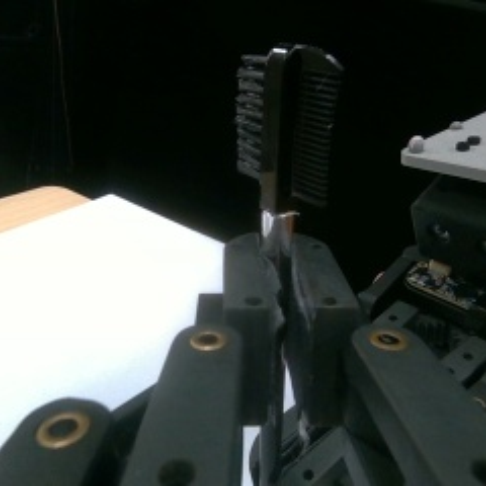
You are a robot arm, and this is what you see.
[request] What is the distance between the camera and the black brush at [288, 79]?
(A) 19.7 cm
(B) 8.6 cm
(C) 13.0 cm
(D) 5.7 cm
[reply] B
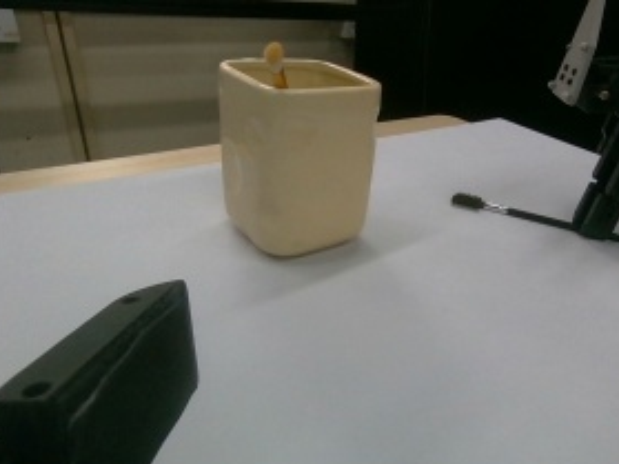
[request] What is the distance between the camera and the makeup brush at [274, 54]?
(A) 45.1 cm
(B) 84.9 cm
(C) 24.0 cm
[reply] C
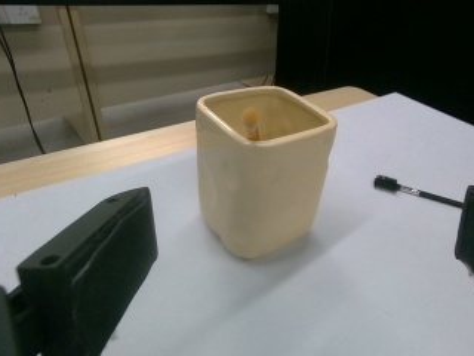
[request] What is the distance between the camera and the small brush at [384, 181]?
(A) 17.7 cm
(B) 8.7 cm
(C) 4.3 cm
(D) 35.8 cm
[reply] D
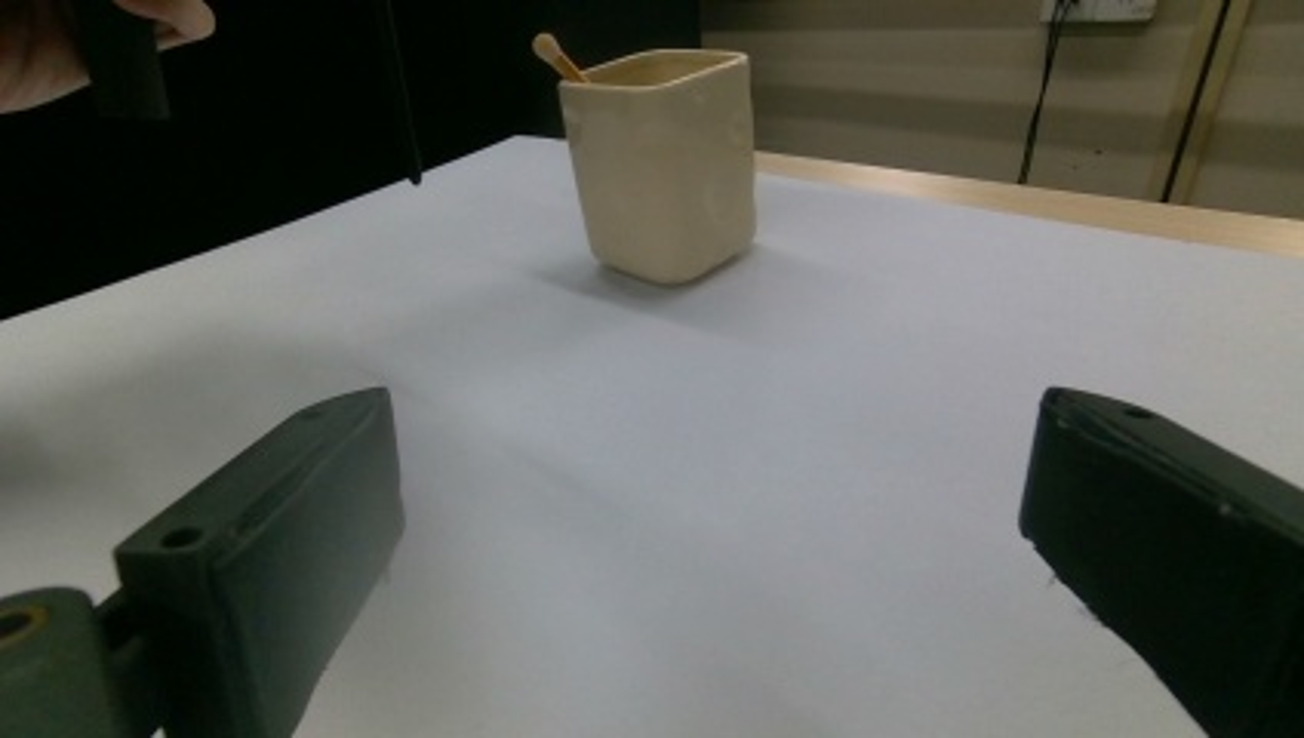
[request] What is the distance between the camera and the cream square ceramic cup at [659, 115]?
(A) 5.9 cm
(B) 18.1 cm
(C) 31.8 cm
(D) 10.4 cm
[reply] C
